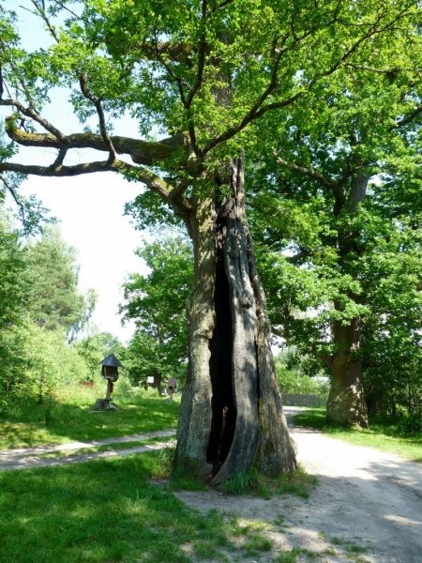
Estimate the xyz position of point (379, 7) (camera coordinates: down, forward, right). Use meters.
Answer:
(-4.73, 7.95, 2.90)

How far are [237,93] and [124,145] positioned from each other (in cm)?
263

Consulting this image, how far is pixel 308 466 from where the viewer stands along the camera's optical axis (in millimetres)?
9898

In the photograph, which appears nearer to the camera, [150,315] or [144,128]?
[144,128]

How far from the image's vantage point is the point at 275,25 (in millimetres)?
7316

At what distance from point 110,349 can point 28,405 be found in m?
61.6

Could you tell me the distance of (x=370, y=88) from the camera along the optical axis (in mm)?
15109

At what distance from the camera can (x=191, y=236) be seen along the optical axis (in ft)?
33.0

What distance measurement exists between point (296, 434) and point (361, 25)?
13.1m

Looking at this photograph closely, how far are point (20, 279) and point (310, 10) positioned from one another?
48.1 feet

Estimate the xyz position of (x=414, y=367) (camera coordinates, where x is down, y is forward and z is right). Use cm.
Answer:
(369, 1981, 873)

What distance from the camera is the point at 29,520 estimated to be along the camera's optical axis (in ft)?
17.0

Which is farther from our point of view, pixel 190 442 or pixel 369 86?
pixel 369 86

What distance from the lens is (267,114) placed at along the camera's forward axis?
9.31 metres

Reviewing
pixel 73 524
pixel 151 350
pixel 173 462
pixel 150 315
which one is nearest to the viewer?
pixel 73 524

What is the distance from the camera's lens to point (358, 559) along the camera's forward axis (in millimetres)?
4613

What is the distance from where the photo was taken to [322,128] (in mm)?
13570

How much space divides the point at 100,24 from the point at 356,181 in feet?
48.5

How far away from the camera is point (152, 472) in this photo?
8.25 metres

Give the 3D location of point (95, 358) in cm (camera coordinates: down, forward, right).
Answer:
(619, 3688, -927)

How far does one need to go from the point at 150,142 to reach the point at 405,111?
10871mm

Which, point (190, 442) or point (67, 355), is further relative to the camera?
point (67, 355)

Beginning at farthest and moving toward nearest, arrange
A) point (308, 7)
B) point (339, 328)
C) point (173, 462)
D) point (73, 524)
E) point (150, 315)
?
1. point (150, 315)
2. point (339, 328)
3. point (173, 462)
4. point (308, 7)
5. point (73, 524)
